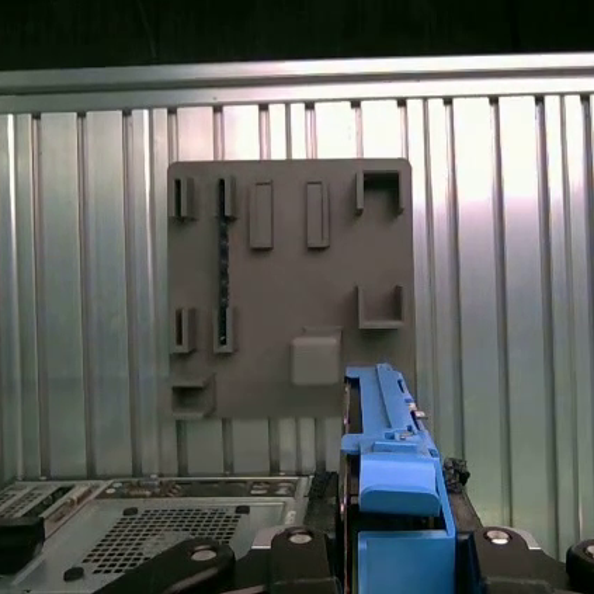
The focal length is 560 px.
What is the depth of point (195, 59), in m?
1.261
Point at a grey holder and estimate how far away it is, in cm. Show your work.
Pixel: (291, 289)
Endpoints: (289, 162), (292, 416)
Apparent size = √((292 - 289)² + (416 - 162)²) = 254 px
Actual size ≈ 21.3 cm
Distance from the camera = focal length · actual size / apparent size = 560 · 21.3 / 254 = 47.0 cm
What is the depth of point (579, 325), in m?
0.474
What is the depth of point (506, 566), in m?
0.103
